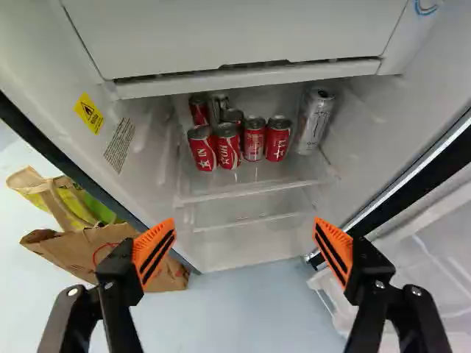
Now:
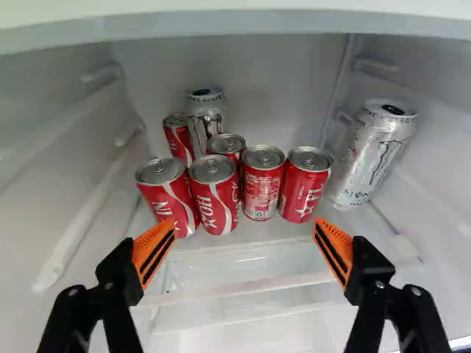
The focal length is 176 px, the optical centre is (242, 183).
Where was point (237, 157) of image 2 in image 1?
[239, 123]
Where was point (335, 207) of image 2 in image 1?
[296, 151]
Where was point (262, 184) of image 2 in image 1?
[253, 138]
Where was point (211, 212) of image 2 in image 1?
[227, 154]
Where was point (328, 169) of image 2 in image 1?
[288, 128]
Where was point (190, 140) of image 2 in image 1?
[208, 113]
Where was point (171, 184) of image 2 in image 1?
[206, 138]
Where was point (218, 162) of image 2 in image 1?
[229, 126]
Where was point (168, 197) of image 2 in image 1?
[204, 146]
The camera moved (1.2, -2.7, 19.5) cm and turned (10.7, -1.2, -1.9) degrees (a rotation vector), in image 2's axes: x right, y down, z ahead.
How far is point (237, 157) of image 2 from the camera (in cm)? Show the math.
In image 1: (239, 123)
Lens distortion: small
With the camera's turn undone = (239, 123) rotated by (-10.7, 1.2, 1.9) degrees = (244, 158)
Parallax in x = 244 - 237 = 7 px, too small to triangulate
Depth by eye: about 23.4 cm
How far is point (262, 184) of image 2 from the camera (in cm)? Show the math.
In image 1: (253, 138)
Lens distortion: small
With the camera's turn undone = (253, 138) rotated by (-10.7, 1.2, 1.9) degrees = (257, 172)
Parallax in y = 172 - 184 = -12 px
Pixels from centre = 172 - 183 = -11 px
Depth = (focal length * move down - pixels from centre * move ahead) / parallax = (176 * (-2.7) - (-11) * 19.5) / (-12) = (-475.2 - (-214.5)) / (-12) = -260.7 / (-12) = 21.7 cm
